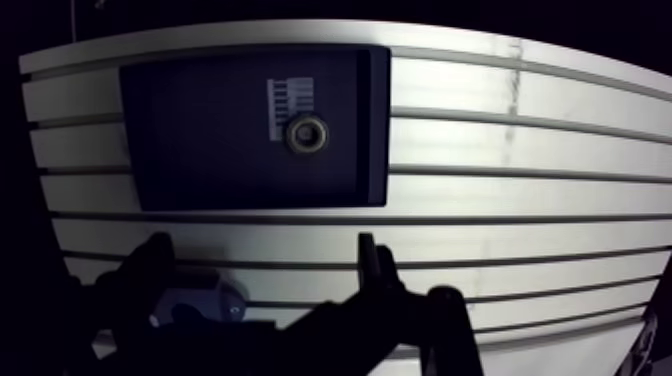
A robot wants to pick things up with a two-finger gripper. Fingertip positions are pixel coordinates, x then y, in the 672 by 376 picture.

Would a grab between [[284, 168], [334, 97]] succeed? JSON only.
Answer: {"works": true}

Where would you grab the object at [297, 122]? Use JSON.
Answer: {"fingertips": [[274, 125], [342, 139]]}

